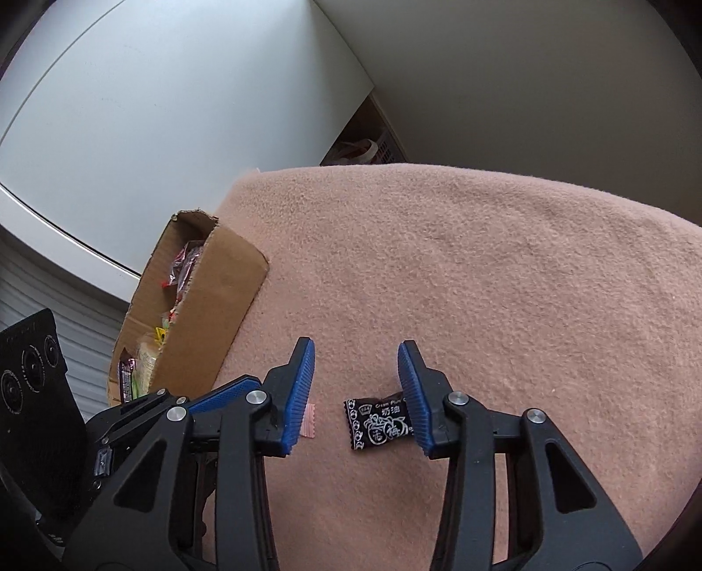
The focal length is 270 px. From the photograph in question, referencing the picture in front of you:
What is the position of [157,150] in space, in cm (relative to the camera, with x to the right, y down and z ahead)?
(-26.3, -17.1, 26.6)

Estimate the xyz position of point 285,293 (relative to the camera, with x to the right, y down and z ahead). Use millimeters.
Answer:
(-49, 12, 197)

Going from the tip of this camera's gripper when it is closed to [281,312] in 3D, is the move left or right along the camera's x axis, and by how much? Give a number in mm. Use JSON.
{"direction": "left", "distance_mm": 52}

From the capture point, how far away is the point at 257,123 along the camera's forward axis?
1.215 feet

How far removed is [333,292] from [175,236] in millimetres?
236

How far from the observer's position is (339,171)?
0.224 metres

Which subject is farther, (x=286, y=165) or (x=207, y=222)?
(x=286, y=165)

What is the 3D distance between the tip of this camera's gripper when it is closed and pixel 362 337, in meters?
0.021

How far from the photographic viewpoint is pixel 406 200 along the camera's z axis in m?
0.174

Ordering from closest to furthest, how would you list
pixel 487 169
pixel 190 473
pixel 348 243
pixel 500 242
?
1. pixel 190 473
2. pixel 500 242
3. pixel 348 243
4. pixel 487 169

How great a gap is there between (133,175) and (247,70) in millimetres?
244

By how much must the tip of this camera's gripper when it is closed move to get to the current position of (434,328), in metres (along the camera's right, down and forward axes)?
(0.041, -0.011, 0.001)

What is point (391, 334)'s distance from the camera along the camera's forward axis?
141mm

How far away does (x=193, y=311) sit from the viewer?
0.549 ft

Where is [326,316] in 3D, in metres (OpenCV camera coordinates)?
(-0.016, 0.024, 0.168)

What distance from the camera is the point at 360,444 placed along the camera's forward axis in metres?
0.119

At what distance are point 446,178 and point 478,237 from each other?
5.1cm

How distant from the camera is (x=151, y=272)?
0.263m

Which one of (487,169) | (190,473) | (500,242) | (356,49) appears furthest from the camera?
(487,169)

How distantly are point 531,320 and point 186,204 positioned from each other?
40.7 centimetres

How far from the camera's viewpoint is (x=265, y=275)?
0.216 meters

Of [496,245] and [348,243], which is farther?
[348,243]

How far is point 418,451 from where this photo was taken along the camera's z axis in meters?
0.108

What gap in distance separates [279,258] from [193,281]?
7.7 cm

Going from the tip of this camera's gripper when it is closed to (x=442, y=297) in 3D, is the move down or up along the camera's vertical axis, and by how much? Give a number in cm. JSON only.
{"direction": "up", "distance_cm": 2.6}

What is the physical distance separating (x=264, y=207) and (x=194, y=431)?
23.9 centimetres
